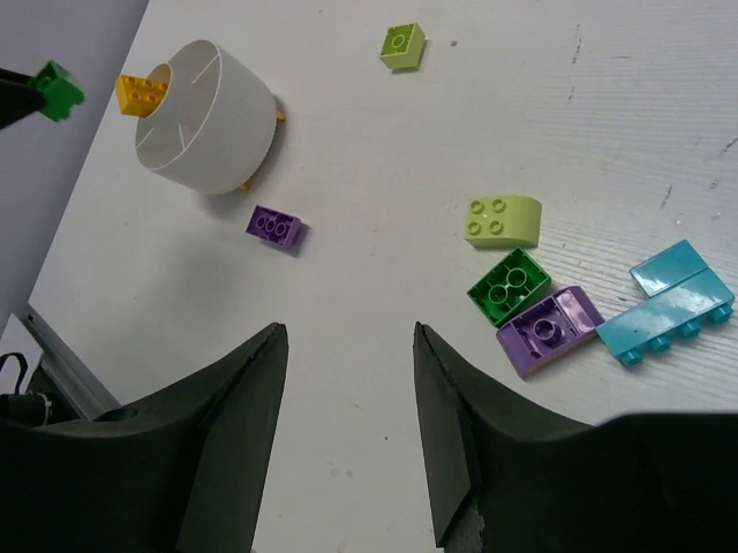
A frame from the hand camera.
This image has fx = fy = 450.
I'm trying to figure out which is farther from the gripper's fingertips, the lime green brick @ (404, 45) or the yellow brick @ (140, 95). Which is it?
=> The yellow brick.
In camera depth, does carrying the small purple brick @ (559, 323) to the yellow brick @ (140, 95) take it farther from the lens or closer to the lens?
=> Farther.
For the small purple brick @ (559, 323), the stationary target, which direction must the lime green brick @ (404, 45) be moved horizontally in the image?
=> Right.
